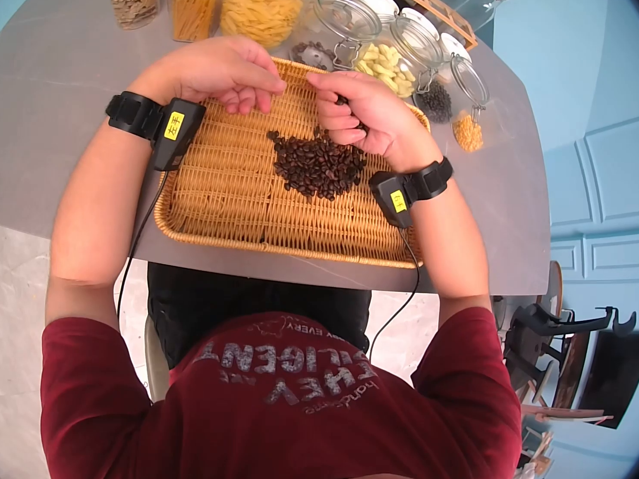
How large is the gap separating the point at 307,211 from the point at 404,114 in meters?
0.17

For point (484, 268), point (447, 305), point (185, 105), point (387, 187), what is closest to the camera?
point (185, 105)

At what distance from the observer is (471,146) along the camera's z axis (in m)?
0.46

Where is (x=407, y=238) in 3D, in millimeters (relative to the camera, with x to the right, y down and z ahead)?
(133, -2, 387)

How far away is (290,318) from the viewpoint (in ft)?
1.33

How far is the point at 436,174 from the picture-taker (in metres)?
0.27

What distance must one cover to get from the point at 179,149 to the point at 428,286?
15.79 inches

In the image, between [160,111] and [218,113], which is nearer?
[160,111]

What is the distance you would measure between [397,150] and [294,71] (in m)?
0.18

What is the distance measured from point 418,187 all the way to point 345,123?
0.357 ft

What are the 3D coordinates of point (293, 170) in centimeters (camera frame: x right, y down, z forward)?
(-3.1, -8.5, 32.0)

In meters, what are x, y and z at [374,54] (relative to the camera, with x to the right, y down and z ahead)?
(0.097, -0.303, 0.353)

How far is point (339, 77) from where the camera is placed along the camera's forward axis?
0.24 metres

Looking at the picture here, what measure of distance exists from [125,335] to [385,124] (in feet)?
3.84

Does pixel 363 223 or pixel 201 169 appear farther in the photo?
pixel 363 223

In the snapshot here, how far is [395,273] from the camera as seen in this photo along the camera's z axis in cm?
37.4

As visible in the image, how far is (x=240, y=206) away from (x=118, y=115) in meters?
0.18

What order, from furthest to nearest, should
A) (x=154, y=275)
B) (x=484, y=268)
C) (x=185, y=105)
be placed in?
(x=154, y=275)
(x=484, y=268)
(x=185, y=105)

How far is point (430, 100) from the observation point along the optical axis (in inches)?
15.99

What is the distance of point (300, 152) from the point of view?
0.32m

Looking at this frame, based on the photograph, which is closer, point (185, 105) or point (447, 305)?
point (185, 105)

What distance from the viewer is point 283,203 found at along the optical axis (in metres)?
0.32

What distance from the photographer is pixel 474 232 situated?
0.29m
